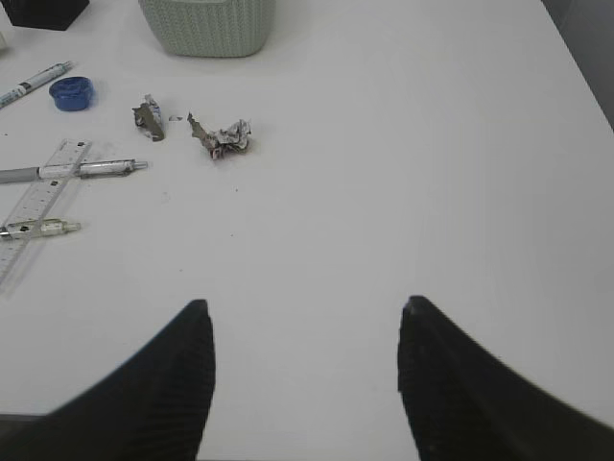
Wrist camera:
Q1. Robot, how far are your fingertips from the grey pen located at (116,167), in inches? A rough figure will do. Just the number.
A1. 15

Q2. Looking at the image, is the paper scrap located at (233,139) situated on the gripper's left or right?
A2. left

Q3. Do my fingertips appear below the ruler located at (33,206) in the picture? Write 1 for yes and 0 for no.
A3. 1

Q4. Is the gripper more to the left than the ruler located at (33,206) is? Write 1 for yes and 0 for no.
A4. 0

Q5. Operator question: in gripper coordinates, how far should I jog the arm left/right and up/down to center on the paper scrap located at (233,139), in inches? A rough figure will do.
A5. left by 2 / down by 2

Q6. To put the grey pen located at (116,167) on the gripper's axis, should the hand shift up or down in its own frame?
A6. down

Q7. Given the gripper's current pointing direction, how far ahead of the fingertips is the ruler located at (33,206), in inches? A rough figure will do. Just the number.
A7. 11

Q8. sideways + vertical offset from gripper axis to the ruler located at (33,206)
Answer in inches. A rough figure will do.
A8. left by 9 / down by 4

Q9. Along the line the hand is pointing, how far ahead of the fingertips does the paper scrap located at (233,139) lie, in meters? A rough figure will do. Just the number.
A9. 0.35

